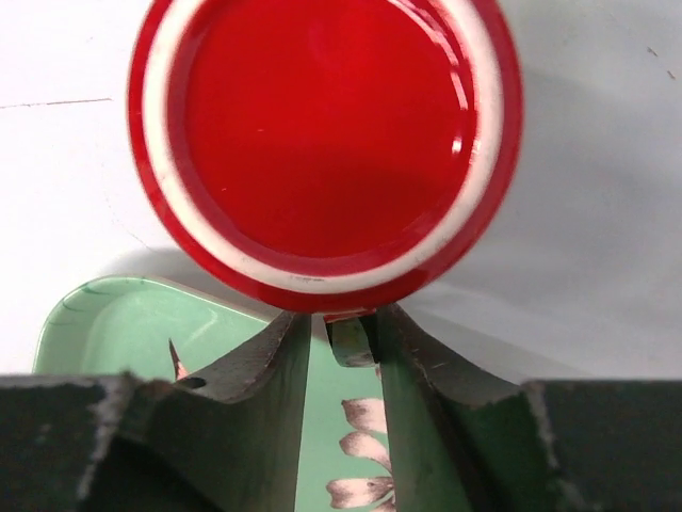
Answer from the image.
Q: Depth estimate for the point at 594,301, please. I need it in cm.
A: Approx. 17.2 cm
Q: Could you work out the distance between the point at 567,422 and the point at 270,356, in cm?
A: Approx. 6.8 cm
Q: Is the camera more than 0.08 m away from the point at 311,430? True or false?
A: True
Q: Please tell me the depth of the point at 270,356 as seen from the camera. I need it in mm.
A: Approx. 90 mm
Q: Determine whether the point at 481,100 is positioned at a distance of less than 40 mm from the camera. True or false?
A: False
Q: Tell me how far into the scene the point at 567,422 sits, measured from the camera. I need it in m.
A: Approx. 0.032 m
